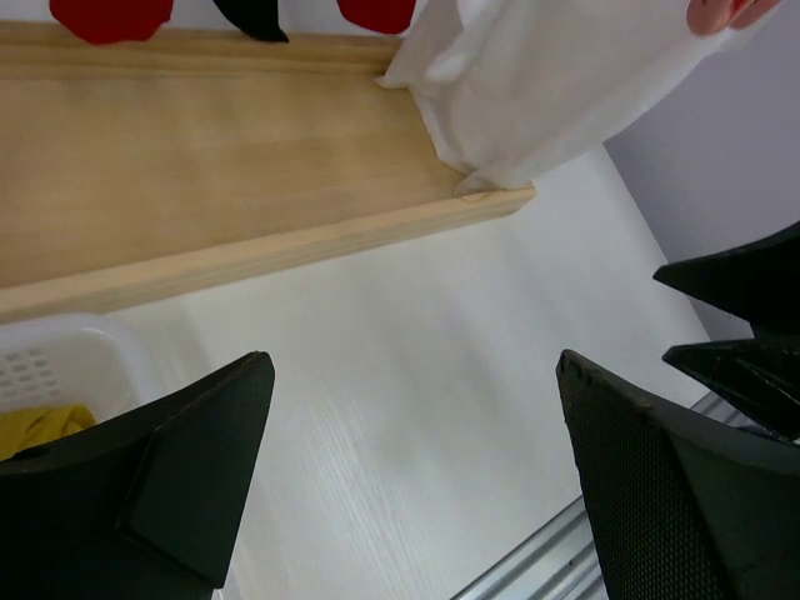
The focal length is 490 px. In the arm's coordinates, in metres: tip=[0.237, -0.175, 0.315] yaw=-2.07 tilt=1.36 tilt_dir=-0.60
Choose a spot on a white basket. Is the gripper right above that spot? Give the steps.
White basket: at (68, 359)
Where the gripper would land: (246, 473)
Gap right in the picture ≈ -0.128 m
Gap up in the picture ≈ 0.049 m
Picture right, in the arm's axes = (cos(yaw), sin(yaw)) = (cos(-2.07), sin(-2.07)) = (-0.479, -0.878)
Picture up, in the arm's axes = (-sin(yaw), cos(yaw)) = (0.878, -0.479)
Move = gap right × picture right + gap up × picture up = -0.128 × (-0.479, -0.878) + 0.049 × (0.878, -0.479) = (0.104, 0.089) m
Goal = tip + move = (0.237, -0.175) + (0.104, 0.089) = (0.341, -0.086) m
Distance to move = √(0.104² + 0.089²) = 0.137 m
Lined up (within 0.02 m)? 0.137 ≥ 0.02, so no
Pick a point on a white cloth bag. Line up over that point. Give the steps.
White cloth bag: at (520, 84)
Where the gripper would land: (246, 473)
Gap right in the picture ≈ 0.189 m
Gap up in the picture ≈ 0.371 m
Picture right, in the arm's axes = (cos(yaw), sin(yaw)) = (cos(-2.07), sin(-2.07)) = (-0.479, -0.878)
Picture up, in the arm's axes = (-sin(yaw), cos(yaw)) = (0.878, -0.479)
Move = gap right × picture right + gap up × picture up = 0.189 × (-0.479, -0.878) + 0.371 × (0.878, -0.479) = (0.235, -0.344) m
Goal = tip + move = (0.237, -0.175) + (0.235, -0.344) = (0.472, -0.519) m
Distance to move = √(0.235² + (-0.344)²) = 0.417 m
Lined up to begin with (within 0.02 m)? 0.417 ≥ 0.02, so no
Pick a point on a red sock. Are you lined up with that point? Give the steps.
Red sock: at (388, 18)
Where the gripper would land: (246, 473)
Gap right in the picture ≈ 0.046 m
Gap up in the picture ≈ 0.402 m
Picture right, in the arm's axes = (cos(yaw), sin(yaw)) = (cos(-2.07), sin(-2.07)) = (-0.479, -0.878)
Picture up, in the arm's axes = (-sin(yaw), cos(yaw)) = (0.878, -0.479)
Move = gap right × picture right + gap up × picture up = 0.046 × (-0.479, -0.878) + 0.402 × (0.878, -0.479) = (0.331, -0.233) m
Goal = tip + move = (0.237, -0.175) + (0.331, -0.233) = (0.568, -0.408) m
Distance to move = √(0.331² + (-0.233)²) = 0.405 m
Lined up (within 0.02 m)? 0.405 ≥ 0.02, so no
